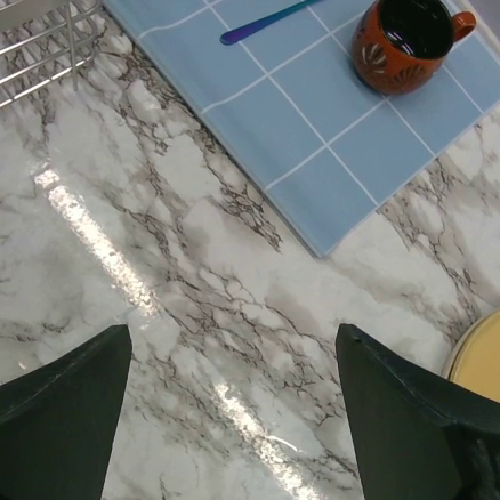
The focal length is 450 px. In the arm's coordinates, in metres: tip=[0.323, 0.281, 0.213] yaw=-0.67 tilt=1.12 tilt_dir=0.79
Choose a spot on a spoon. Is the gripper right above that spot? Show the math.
Spoon: pixel (232, 37)
Spot straight below the gripper: (183, 364)
Offset right in the image ≈ 0.034 m
Offset up in the image ≈ 0.287 m
Image right, in the arm's axes = (cos(yaw), sin(yaw)) = (cos(-0.67), sin(-0.67)) = (0.784, -0.621)
Image up, in the arm's axes = (-sin(yaw), cos(yaw)) = (0.621, 0.784)
Move = offset right * image right + offset up * image up = 0.034 * (0.784, -0.621) + 0.287 * (0.621, 0.784) = (0.205, 0.204) m
New position = tip + move = (0.323, 0.281) + (0.205, 0.204) = (0.528, 0.485) m
Length of the move = sqrt(0.205^2 + 0.204^2) = 0.289 m
Lined up (within 0.02 m)? 0.289 >= 0.02, so no
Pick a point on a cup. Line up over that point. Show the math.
Cup: pixel (404, 39)
Spot straight below the gripper: (183, 364)
Offset right in the image ≈ 0.190 m
Offset up in the image ≈ 0.292 m
Image right, in the arm's axes = (cos(yaw), sin(yaw)) = (cos(-0.67), sin(-0.67)) = (0.784, -0.621)
Image up, in the arm's axes = (-sin(yaw), cos(yaw)) = (0.621, 0.784)
Move = offset right * image right + offset up * image up = 0.190 * (0.784, -0.621) + 0.292 * (0.621, 0.784) = (0.330, 0.111) m
New position = tip + move = (0.323, 0.281) + (0.330, 0.111) = (0.653, 0.392) m
Length of the move = sqrt(0.330^2 + 0.111^2) = 0.348 m
Already lined up (within 0.02 m)? 0.348 >= 0.02, so no
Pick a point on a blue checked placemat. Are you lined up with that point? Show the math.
Blue checked placemat: pixel (329, 147)
Spot straight below the gripper: (183, 364)
Offset right in the image ≈ 0.123 m
Offset up in the image ≈ 0.189 m
Image right, in the arm's axes = (cos(yaw), sin(yaw)) = (cos(-0.67), sin(-0.67)) = (0.784, -0.621)
Image up, in the arm's axes = (-sin(yaw), cos(yaw)) = (0.621, 0.784)
Move = offset right * image right + offset up * image up = 0.123 * (0.784, -0.621) + 0.189 * (0.621, 0.784) = (0.214, 0.072) m
New position = tip + move = (0.323, 0.281) + (0.214, 0.072) = (0.537, 0.353) m
Length of the move = sqrt(0.214^2 + 0.072^2) = 0.226 m
Lined up (within 0.02 m)? 0.226 >= 0.02, so no
